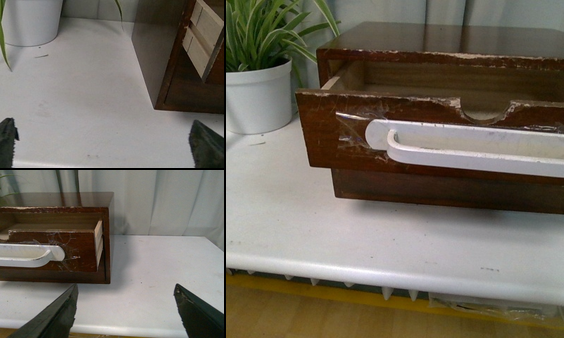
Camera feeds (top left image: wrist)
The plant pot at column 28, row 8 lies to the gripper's left.
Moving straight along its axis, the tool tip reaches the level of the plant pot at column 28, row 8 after 42 cm.
